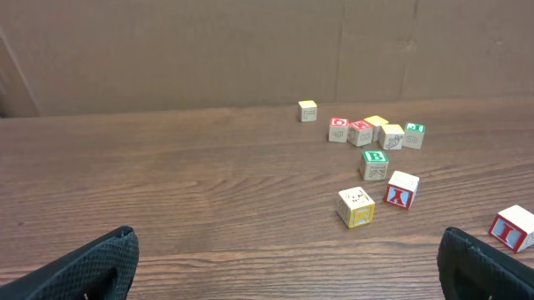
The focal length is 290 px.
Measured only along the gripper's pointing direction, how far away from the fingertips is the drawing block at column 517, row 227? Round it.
6 inches
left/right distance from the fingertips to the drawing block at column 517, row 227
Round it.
9 inches to the right
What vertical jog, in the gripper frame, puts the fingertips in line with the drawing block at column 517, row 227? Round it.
5 inches down
